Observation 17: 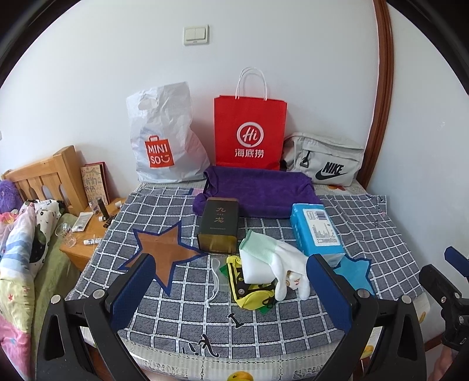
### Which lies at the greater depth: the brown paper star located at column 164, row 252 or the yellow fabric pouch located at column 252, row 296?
brown paper star

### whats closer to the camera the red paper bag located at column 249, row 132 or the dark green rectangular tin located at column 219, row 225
dark green rectangular tin

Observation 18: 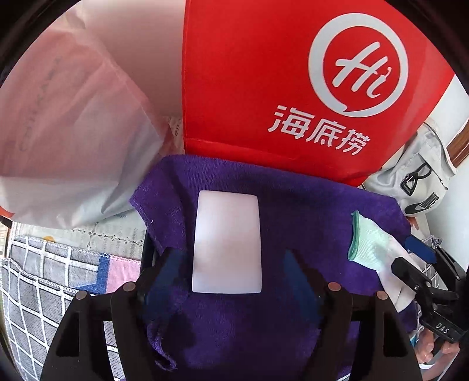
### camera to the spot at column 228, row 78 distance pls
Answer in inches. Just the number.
3.7

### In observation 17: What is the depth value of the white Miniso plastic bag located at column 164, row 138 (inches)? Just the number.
18.1

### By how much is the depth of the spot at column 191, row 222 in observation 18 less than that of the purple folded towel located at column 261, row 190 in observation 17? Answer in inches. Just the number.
16.3

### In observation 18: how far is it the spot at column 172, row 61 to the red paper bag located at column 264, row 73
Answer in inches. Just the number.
5.0

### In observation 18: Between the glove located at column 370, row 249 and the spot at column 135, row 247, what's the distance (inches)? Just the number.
10.4

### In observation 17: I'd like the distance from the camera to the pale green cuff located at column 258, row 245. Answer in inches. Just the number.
12.2

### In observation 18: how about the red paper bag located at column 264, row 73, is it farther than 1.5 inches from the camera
Yes.

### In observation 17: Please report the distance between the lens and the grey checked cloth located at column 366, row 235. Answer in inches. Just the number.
16.3

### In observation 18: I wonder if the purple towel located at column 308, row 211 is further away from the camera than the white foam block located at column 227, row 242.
Yes.

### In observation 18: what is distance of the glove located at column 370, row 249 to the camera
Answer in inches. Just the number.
6.8

